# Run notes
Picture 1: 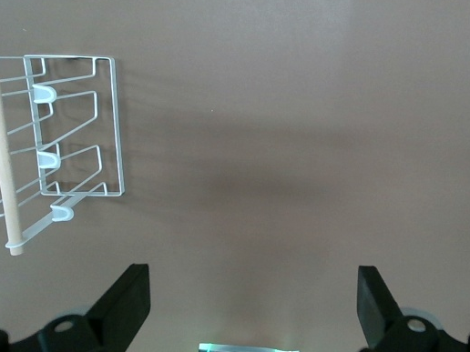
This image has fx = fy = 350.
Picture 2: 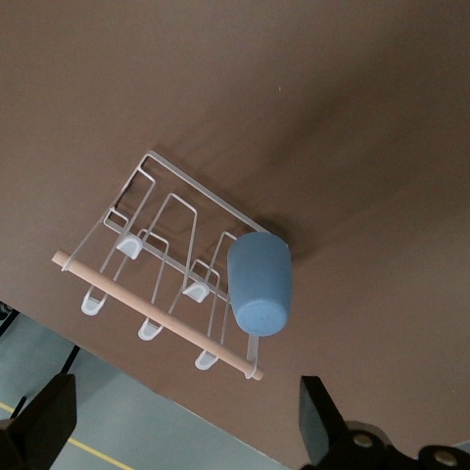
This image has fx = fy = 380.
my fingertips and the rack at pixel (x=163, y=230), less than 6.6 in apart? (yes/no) No.
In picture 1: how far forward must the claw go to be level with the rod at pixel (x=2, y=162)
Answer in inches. Approximately 9.5 in.
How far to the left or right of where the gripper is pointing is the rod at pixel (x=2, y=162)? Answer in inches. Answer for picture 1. Left: 12.1 in.
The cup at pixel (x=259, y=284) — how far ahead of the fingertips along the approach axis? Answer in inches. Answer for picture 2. Approximately 8.9 in.
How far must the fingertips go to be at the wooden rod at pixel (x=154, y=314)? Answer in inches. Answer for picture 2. Approximately 8.8 in.
